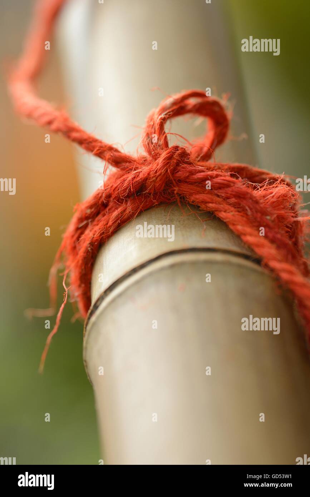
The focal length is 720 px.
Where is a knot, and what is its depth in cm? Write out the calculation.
Location: (181, 109)
Edge pixels: (143, 132), (227, 116)
Span in the image = √((227 - 143)² + (132 - 116)²) = 86 px
True span ≈ 2.6 cm
Depth = focal length × true span / span in the image = 720 × 2.6 / 86 = 21.8 cm
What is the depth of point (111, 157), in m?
0.209
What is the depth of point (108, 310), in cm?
19.8
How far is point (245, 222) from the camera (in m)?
0.197
